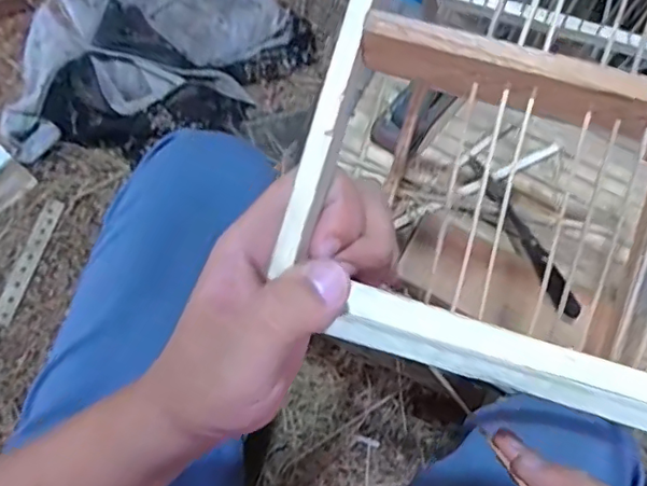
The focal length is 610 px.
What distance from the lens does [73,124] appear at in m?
0.96

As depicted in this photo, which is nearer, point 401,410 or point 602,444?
point 602,444

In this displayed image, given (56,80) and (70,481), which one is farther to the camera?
(56,80)

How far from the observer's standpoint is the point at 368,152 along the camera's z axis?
2.144 feet

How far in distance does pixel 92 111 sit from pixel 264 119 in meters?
0.26

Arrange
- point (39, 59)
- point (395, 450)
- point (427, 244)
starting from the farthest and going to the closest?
1. point (39, 59)
2. point (395, 450)
3. point (427, 244)

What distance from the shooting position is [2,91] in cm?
101.1

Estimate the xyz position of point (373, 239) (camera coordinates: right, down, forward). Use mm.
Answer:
(21, -1, 245)

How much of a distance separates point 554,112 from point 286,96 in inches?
34.61

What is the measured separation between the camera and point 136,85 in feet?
3.33

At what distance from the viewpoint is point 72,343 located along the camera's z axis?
1.547ft

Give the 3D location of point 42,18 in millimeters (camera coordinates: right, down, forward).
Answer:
(-422, -336, 992)

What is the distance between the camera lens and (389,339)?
21.4 cm

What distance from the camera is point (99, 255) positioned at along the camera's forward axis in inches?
19.77

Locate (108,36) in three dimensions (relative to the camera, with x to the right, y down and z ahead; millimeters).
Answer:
(-325, -313, 991)

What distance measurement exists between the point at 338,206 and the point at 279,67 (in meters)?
0.88

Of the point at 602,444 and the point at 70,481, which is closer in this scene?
the point at 70,481

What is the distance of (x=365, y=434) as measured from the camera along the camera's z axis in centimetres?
84.7

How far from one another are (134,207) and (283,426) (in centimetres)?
46.2

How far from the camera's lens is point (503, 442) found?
0.25m

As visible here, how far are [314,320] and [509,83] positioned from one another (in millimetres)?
108

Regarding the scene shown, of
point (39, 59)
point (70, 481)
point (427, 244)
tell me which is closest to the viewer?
point (70, 481)

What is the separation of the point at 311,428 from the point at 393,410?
12.5 cm
